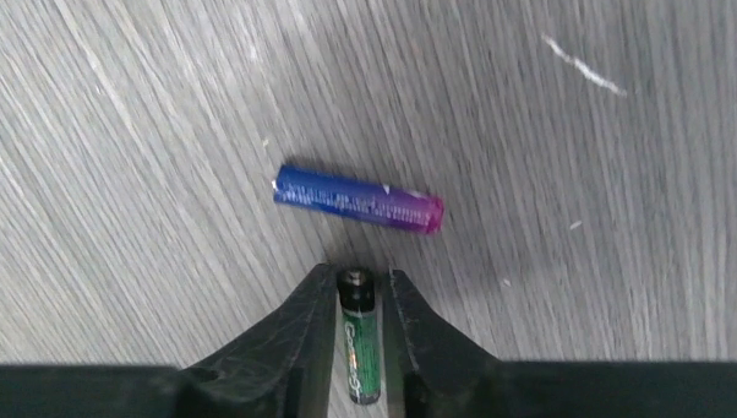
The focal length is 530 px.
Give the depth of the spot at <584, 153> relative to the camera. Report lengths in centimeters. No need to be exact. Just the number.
14
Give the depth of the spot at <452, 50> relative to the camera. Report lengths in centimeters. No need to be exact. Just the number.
13
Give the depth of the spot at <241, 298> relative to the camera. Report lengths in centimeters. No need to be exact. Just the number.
16
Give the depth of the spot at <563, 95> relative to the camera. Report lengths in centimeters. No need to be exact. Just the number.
13
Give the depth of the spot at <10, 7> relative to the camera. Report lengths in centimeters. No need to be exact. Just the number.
12
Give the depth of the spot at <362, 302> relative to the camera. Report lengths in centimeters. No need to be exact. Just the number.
14
